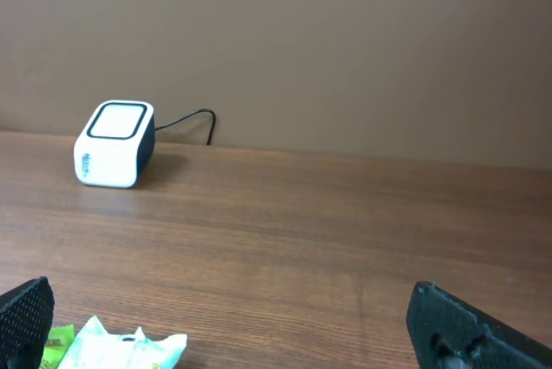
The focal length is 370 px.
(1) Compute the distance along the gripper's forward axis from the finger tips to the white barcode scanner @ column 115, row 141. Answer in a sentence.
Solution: Only counting the approach direction, the white barcode scanner @ column 115, row 141 is forward of the fingertip plane by 0.386 m.
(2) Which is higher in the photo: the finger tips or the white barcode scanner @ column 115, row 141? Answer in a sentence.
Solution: The white barcode scanner @ column 115, row 141 is higher in the photo.
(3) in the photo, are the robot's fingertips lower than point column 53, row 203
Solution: Yes.
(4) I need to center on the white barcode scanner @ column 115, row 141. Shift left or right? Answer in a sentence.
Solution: Measured against the claw, the white barcode scanner @ column 115, row 141 lies left.
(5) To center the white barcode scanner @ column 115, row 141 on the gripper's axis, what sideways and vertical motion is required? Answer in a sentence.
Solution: Move the gripper 0.155 m to the left and 0.107 m down.
